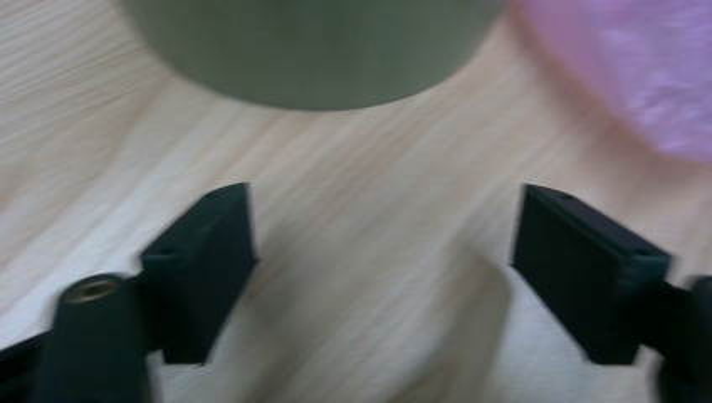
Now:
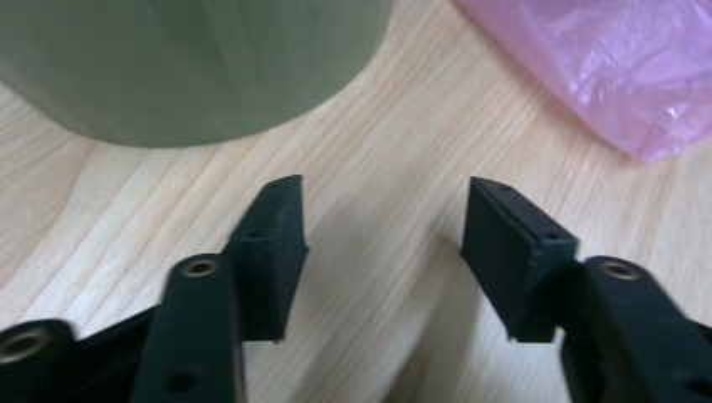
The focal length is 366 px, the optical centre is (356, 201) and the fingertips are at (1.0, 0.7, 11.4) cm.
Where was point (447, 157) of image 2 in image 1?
[497, 170]
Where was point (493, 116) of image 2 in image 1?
[548, 137]
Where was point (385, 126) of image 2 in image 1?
[437, 131]
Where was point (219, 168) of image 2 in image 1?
[269, 144]
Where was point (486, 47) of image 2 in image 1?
[543, 75]
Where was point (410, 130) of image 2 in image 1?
[462, 138]
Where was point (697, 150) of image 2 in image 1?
out of view
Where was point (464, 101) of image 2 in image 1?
[521, 117]
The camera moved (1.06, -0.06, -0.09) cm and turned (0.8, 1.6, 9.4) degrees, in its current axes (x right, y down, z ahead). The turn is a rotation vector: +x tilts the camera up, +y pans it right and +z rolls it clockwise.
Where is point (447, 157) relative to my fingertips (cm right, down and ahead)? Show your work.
Match in image 1: (497, 170)
Lens distortion: small
With the camera's turn undone = (497, 170) rotated by (-0.8, -1.6, -9.4) degrees = (479, 154)
Shift in x = 479 - 447 = 32 px
Pixels from centre = 479 - 356 = 123 px
Depth = (focal length * move right - pixels from centre * move ahead) / shift = (366 * 1.06 - 123 * (-0.09)) / 32 = (387.96 - (-11.07)) / 32 = 399.03 / 32 = 12.5 cm
Right of the camera = (x - centre x) * depth / focal length = (447 - 356) * 12.5 / 366 = 3.1 cm
Down from the camera = (y - centre y) * depth / focal length = (157 - 201) * 12.5 / 366 = -1.5 cm
From the fingertips = (right, down, depth) - fingertips = (3.1, -1.5, 12.5) - (1.0, 0.7, 11.4) = (2.1, -2.2, 1.1) cm
Would the fingertips close on that exact spot? no
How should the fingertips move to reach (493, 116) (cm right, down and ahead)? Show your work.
Match in image 1: (548, 137)
Lens distortion: small
With the camera's turn undone = (548, 137) rotated by (-0.8, -1.6, -9.4) degrees = (522, 114)
Shift in x = 522 - 493 = 29 px
Pixels from centre = 522 - 356 = 166 px
Depth = (focal length * move right - pixels from centre * move ahead) / shift = (366 * 1.06 - 166 * (-0.09)) / 29 = (387.96 - (-14.94)) / 29 = 402.9 / 29 = 13.9 cm
Right of the camera = (x - centre x) * depth / focal length = (493 - 356) * 13.9 / 366 = 5.2 cm
Down from the camera = (y - centre y) * depth / focal length = (116 - 201) * 13.9 / 366 = -3.2 cm
From the fingertips = (right, down, depth) - fingertips = (5.2, -3.2, 13.9) - (1.0, 0.7, 11.4) = (4.2, -3.9, 2.5) cm
Would the fingertips close on that exact spot? no
